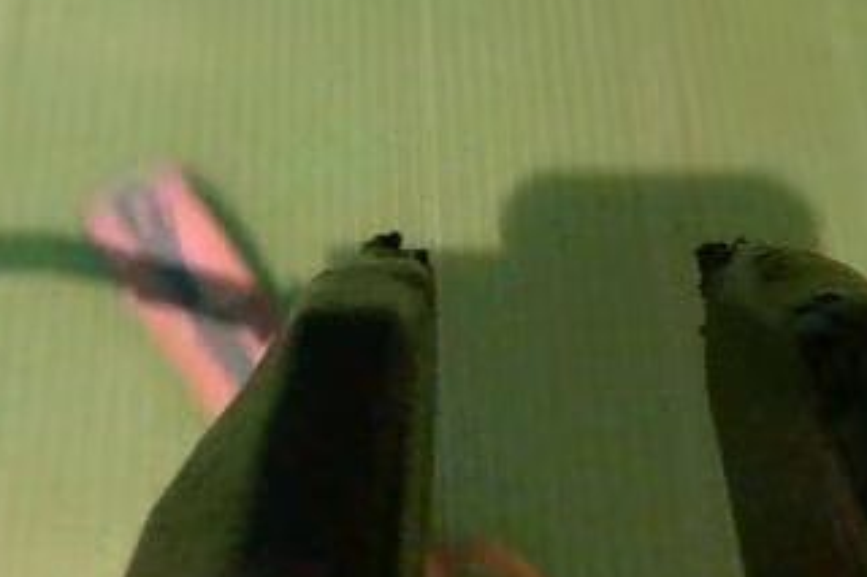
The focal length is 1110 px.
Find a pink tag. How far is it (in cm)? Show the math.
Position in the image: (174, 234)
Endpoints: (138, 318), (244, 247)
Size in the image = √((244 - 138)² + (318 - 247)²) = 128 px
Real size ≈ 1.7 cm
Distance = focal length × real size / size in the image = 1110 × 1.7 / 128 = 14.7 cm
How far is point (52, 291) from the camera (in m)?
0.146
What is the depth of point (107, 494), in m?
0.135
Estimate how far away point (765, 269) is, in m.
0.096
